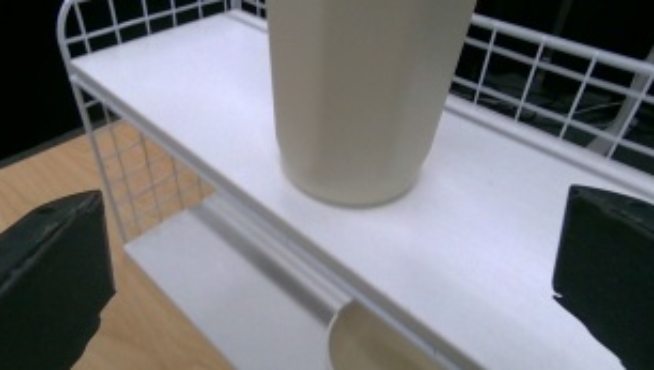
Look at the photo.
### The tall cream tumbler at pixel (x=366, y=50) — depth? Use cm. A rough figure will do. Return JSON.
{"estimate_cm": 17}

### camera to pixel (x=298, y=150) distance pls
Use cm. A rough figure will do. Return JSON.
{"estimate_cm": 21}

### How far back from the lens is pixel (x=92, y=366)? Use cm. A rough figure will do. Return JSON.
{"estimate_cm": 35}

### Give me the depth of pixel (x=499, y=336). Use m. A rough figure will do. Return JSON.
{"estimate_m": 0.18}

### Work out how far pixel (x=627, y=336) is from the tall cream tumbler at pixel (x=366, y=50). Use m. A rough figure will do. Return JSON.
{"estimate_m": 0.12}

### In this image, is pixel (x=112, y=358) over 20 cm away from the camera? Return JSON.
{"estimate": true}

